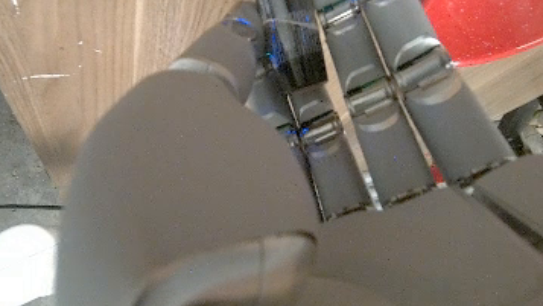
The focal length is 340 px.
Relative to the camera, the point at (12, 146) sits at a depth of 734 mm.
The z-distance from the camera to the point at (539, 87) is 518 mm.
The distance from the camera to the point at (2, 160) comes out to 719 mm.
